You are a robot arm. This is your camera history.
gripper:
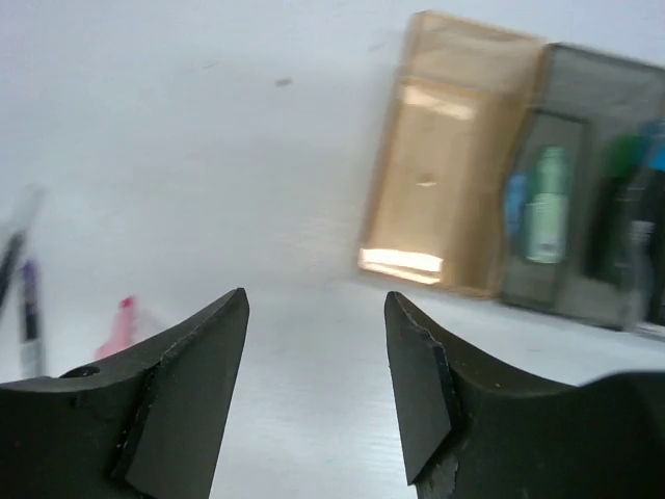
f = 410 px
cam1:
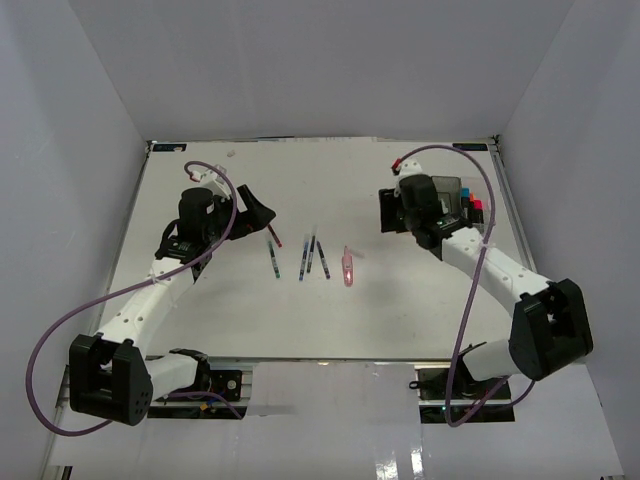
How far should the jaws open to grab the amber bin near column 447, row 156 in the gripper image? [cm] 9.0 cm
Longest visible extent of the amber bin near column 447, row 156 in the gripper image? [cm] 16.9 cm
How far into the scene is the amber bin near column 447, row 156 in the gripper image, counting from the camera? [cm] 30.0 cm
